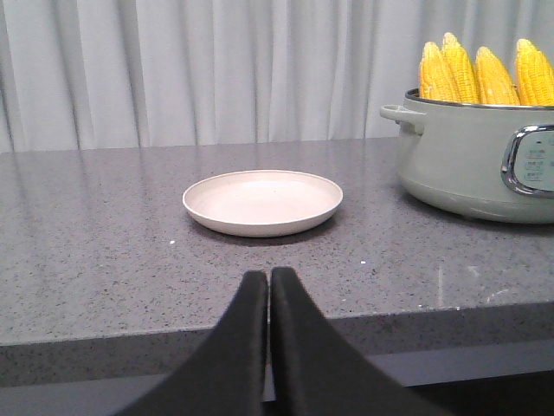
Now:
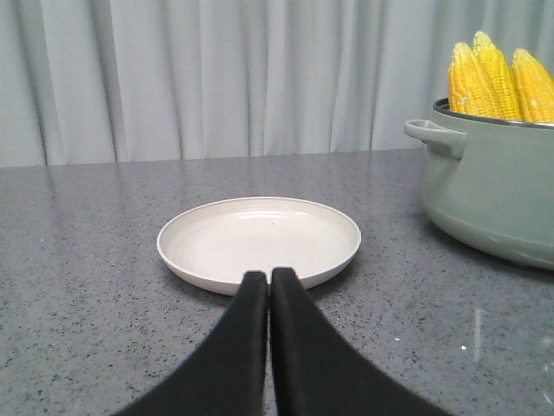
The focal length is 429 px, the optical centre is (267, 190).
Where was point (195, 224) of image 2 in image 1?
[211, 189]
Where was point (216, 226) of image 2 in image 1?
[228, 192]
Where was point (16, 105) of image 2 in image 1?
[54, 96]
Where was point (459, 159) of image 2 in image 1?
[420, 134]
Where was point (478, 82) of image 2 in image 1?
[441, 74]
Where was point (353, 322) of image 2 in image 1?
[332, 253]
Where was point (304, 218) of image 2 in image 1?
[300, 186]
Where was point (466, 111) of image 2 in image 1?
[430, 97]
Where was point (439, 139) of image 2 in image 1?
[405, 119]
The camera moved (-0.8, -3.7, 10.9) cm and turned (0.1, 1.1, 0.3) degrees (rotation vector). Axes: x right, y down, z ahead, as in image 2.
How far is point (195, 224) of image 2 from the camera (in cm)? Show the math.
Match in image 1: (211, 189)
Lens distortion: small
Corrected for the turn = (211, 189) rotated by (-0.1, -1.1, -0.3) degrees = (203, 190)
Parallax in y = 190 - 224 = -34 px
Pixels from centre = 190 - 190 = 0 px
Depth = (focal length * move down - pixels from centre * move ahead) / parallax = (429 * (-3.7) - 0 * 10.9) / (-34) = (-1587.3 - 0) / (-34) = -1587.3 / (-34) = 46.7 cm
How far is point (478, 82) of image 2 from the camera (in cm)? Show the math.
Match in image 1: (441, 74)
Lens distortion: small
Corrected for the turn = (441, 74) rotated by (-0.1, -1.1, -0.3) degrees = (431, 75)
Parallax in x = 431 - 478 = -47 px
Pixels from centre = 431 - 267 = 164 px
Depth = (focal length * move right - pixels from centre * move ahead) / parallax = (429 * (-0.8) - 164 * 10.9) / (-47) = (-343.2 - 1787.6) / (-47) = -2130.8 / (-47) = 45.3 cm
